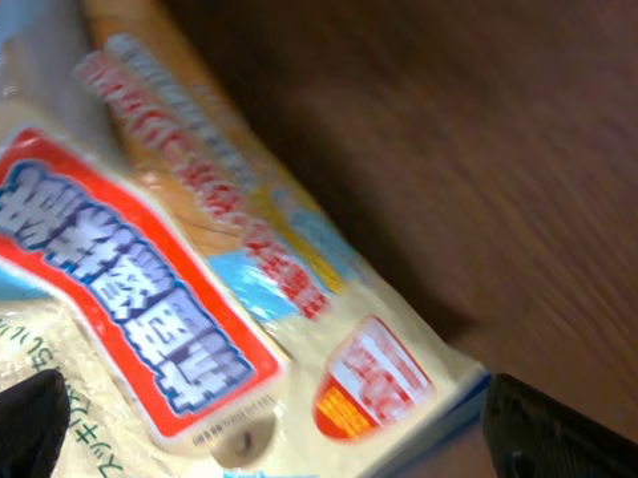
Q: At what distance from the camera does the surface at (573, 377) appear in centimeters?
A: 18.5 centimeters
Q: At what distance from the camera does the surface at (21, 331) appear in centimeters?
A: 12.8 centimeters
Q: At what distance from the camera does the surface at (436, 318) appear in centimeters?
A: 16.5 centimeters
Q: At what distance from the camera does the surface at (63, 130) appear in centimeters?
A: 11.6 centimeters
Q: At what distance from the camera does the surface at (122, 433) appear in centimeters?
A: 14.2 centimeters
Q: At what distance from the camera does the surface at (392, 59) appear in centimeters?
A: 14.1 centimeters
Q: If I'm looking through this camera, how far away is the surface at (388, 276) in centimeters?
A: 15.8 centimeters
